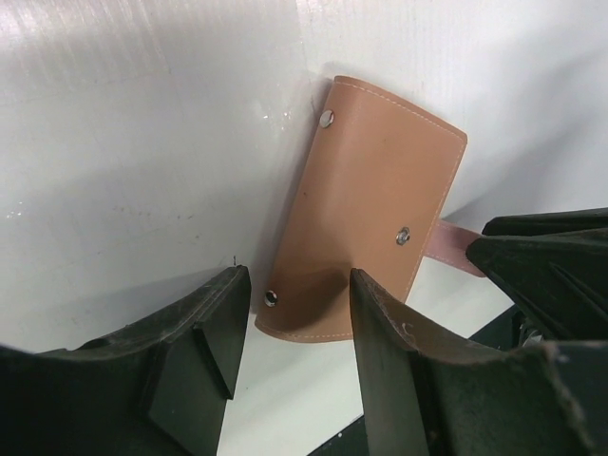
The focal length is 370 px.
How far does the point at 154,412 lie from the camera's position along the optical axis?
0.209 ft

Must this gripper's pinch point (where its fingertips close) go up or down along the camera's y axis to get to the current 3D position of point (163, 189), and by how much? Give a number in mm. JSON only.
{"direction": "up", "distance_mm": 29}

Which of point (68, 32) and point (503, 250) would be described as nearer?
point (68, 32)

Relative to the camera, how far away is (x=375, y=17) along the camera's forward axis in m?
0.141

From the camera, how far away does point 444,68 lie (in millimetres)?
166

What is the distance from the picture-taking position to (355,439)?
24.1 cm

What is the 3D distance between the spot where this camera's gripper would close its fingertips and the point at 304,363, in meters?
0.068

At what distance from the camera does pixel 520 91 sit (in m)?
0.199

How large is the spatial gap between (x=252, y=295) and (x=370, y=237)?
0.056 metres

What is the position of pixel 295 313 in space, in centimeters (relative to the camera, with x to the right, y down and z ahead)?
(-0.4, 3.5, 15.0)

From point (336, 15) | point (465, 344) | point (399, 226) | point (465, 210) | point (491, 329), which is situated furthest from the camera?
point (491, 329)

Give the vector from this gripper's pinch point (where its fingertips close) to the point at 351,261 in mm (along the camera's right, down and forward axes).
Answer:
(23, -2, 3)

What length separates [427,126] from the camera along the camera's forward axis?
0.480 feet

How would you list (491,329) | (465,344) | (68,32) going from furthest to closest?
(491,329), (68,32), (465,344)

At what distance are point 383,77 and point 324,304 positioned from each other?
3.79 inches

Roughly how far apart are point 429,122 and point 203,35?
0.088 metres

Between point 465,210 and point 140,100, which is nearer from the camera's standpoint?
point 140,100

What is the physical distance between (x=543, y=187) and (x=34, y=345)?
29.0cm

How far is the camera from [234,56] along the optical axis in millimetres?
120

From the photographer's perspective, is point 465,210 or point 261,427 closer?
point 261,427

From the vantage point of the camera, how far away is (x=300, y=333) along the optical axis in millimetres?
155

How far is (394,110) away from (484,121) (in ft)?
0.279

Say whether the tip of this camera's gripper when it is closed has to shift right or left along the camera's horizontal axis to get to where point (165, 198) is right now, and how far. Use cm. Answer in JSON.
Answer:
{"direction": "left", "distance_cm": 4.2}

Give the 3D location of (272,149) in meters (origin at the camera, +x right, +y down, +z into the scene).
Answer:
(-0.012, -0.029, 0.138)

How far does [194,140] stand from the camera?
0.404 feet

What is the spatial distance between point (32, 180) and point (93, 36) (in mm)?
43

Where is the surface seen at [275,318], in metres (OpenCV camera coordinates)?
(-0.012, 0.037, 0.150)
